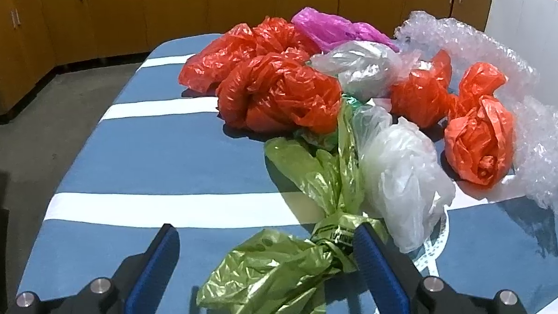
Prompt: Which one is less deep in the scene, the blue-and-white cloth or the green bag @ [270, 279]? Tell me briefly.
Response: The green bag is nearer.

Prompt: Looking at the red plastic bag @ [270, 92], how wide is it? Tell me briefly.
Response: About 6.1 centimetres across.

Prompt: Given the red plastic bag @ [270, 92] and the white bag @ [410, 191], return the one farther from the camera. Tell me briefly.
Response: The red plastic bag is further.

